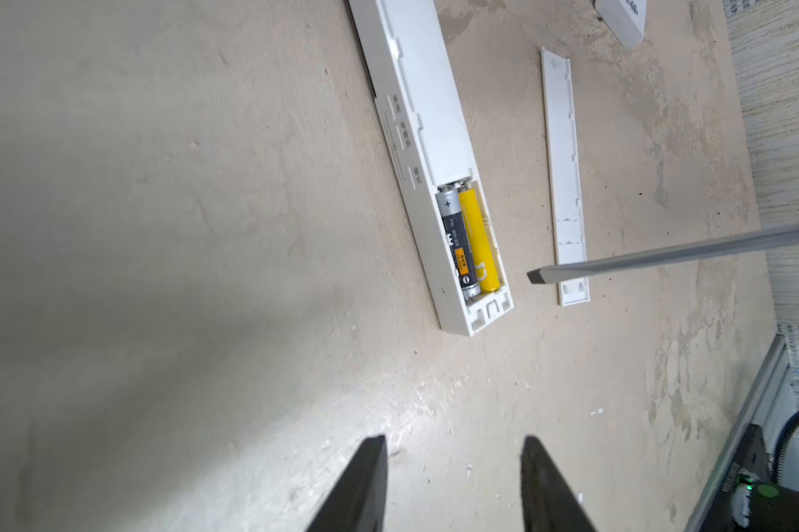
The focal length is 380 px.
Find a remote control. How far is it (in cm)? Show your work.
Position in the image: (418, 59)
Endpoints: (386, 140), (465, 120)
Span in the image = sqrt((465 - 386)**2 + (140 - 120)**2) = 81 px
Real span ~ 3.4 cm
Distance from the camera = focal length * real span / span in the image = 380 * 3.4 / 81 = 16.0 cm
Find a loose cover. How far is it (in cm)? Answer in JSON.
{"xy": [562, 175], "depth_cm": 24.1}
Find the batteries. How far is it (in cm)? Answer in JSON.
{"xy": [475, 234], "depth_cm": 16.4}
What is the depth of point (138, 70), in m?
0.114
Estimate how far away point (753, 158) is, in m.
0.554
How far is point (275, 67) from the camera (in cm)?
13.9
